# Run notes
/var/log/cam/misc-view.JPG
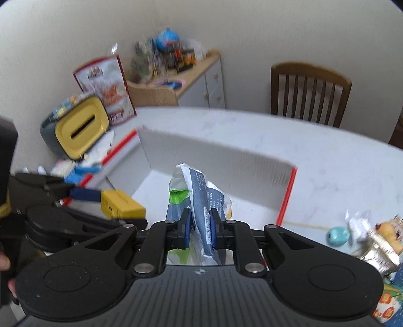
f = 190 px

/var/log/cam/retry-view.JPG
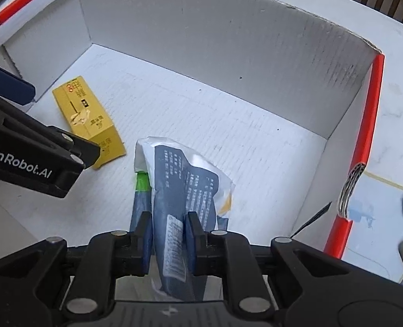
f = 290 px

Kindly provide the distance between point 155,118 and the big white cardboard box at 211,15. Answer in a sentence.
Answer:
That's roughly 10.1 cm.
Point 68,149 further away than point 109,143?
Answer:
no
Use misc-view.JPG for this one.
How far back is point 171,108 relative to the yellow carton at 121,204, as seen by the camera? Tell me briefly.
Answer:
38.4 cm, approximately.
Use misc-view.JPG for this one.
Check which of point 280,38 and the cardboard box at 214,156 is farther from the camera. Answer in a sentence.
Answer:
It would be point 280,38.
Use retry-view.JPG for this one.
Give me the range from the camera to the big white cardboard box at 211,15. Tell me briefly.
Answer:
20.6 cm, roughly.
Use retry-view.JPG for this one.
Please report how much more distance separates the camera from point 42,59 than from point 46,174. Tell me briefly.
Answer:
By about 13.1 cm.
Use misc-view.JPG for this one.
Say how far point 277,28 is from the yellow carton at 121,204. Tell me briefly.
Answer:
Around 105.5 cm.
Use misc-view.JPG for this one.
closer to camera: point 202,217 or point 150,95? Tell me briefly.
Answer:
Should be point 202,217.
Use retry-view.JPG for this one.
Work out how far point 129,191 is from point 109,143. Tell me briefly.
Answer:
Straight line: 4.0 cm.
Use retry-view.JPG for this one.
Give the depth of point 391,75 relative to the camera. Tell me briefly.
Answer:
About 29.7 cm from the camera.
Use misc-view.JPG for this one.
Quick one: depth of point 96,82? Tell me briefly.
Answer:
46.6 cm from the camera.
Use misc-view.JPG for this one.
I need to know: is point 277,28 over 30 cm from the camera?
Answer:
yes
